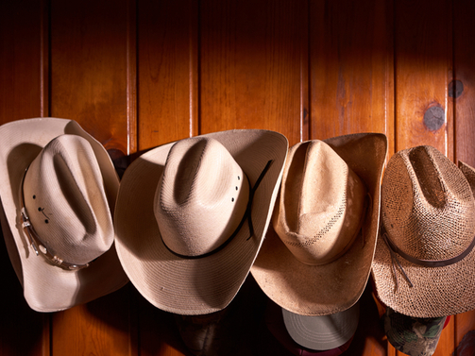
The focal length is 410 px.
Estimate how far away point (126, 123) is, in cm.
91.2
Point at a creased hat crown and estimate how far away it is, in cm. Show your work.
Location: (69, 200)
Edges: (54, 138), (82, 263)
Size in the image = sqrt((82 - 54)**2 + (263 - 138)**2) = 128 px
True size ~ 21.9 cm
Depth = focal length * true size / size in the image = 410 * 21.9 / 128 = 70.1 cm
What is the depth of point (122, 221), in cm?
75.1
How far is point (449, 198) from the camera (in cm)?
65.8
